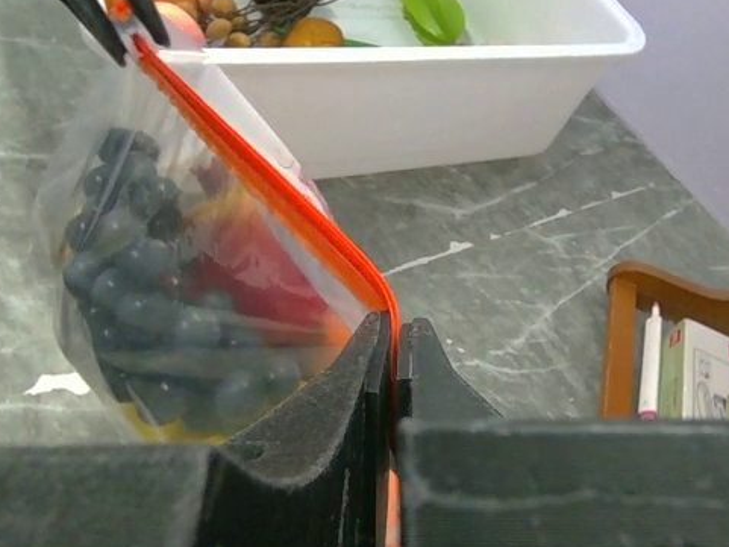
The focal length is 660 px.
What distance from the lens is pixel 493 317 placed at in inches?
19.54

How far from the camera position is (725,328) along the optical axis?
51.2 cm

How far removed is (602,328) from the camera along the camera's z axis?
513 millimetres

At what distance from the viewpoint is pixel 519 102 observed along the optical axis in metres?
0.519

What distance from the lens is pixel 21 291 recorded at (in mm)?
432

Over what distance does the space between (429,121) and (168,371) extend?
0.326 meters

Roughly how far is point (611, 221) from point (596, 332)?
0.438 feet

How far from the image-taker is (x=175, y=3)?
1.854 ft

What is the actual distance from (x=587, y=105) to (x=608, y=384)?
0.366 m

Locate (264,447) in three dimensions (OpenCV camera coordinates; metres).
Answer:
(-0.011, 0.020, 0.076)

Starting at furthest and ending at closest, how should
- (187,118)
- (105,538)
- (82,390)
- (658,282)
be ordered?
(658,282)
(82,390)
(187,118)
(105,538)

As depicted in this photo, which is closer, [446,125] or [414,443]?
[414,443]

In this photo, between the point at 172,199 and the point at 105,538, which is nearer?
the point at 105,538

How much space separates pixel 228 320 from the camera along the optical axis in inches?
8.95

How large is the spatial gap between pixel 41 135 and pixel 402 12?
1.272ft

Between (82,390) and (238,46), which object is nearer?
(82,390)

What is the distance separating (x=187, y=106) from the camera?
0.727 ft

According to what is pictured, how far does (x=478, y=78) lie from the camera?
1.536 feet

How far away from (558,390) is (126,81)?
1.166 ft

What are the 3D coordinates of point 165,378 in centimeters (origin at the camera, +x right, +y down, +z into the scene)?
(-6.9, 3.7, 24.1)

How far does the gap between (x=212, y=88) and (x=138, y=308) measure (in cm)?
8.3

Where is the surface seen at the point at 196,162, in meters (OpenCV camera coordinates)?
(-0.057, -0.038, 0.231)

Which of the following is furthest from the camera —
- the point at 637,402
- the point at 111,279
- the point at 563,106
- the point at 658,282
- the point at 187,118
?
the point at 563,106
